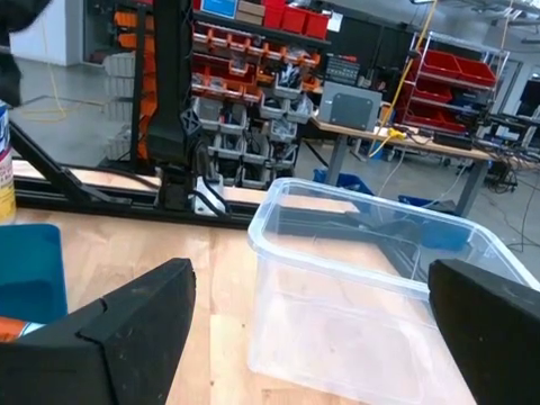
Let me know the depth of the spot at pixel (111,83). approximately 105 in
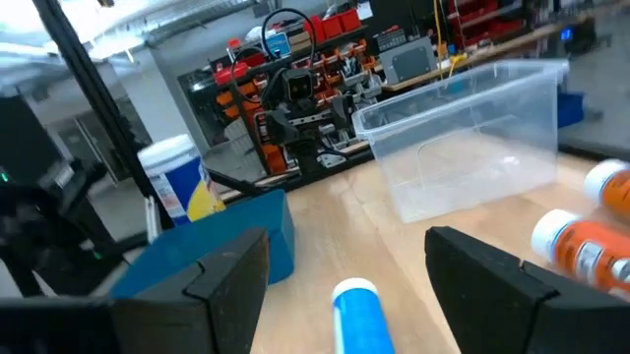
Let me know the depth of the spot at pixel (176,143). approximately 25 in
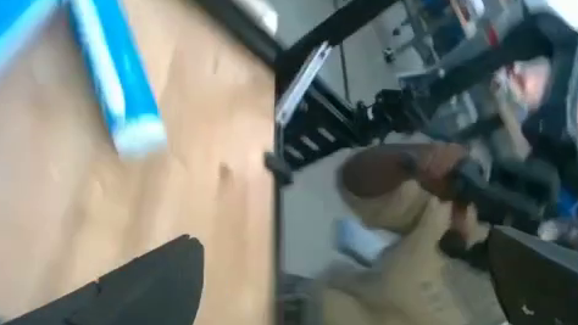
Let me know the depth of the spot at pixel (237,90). approximately 23 in
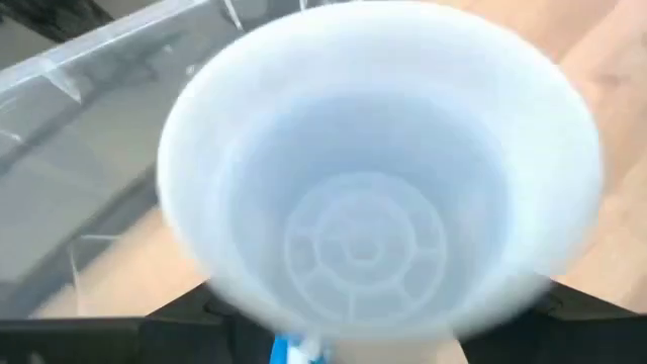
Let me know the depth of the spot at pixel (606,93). approximately 11 in
